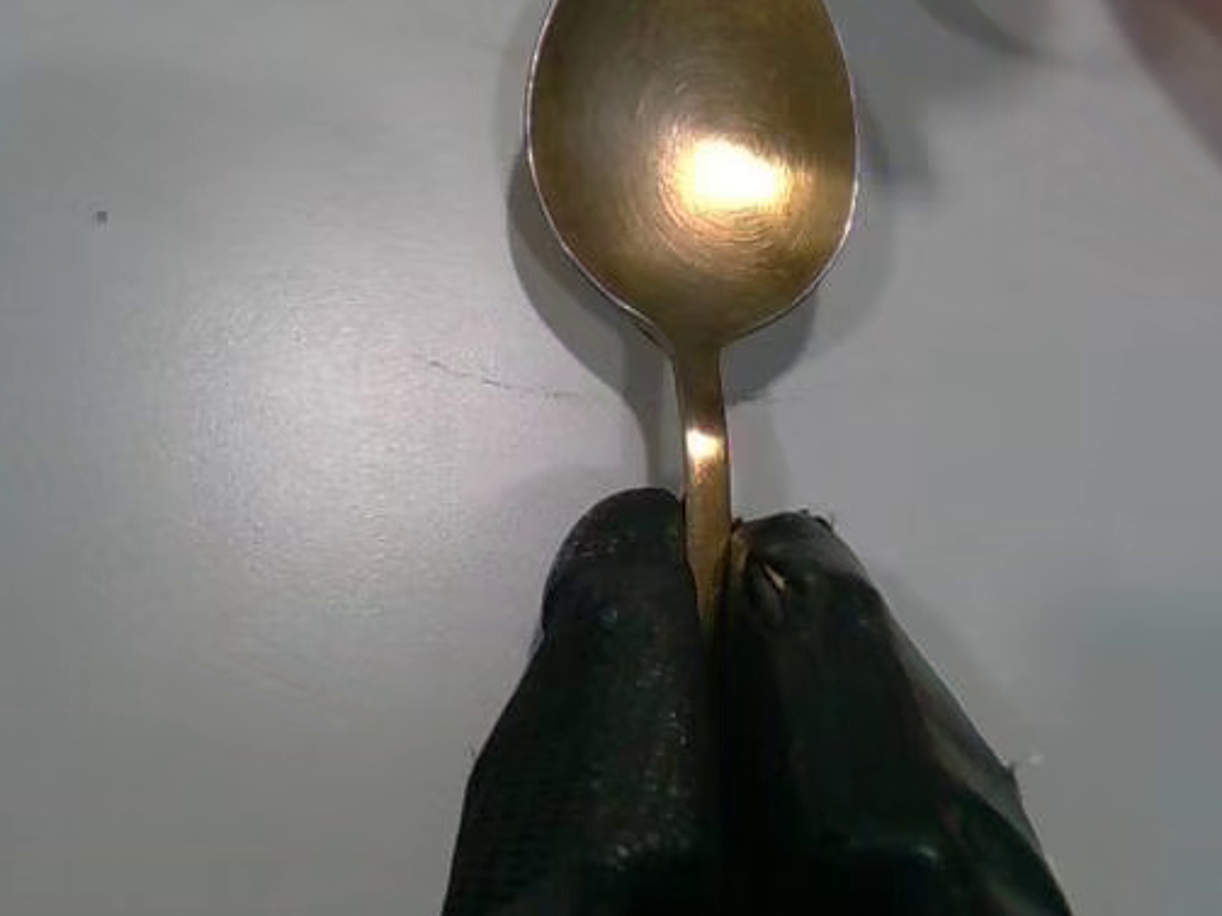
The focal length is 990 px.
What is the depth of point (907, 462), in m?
0.119
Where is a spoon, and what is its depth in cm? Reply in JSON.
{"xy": [691, 100], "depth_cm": 11.0}
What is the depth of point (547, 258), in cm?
12.1
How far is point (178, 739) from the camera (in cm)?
9.5
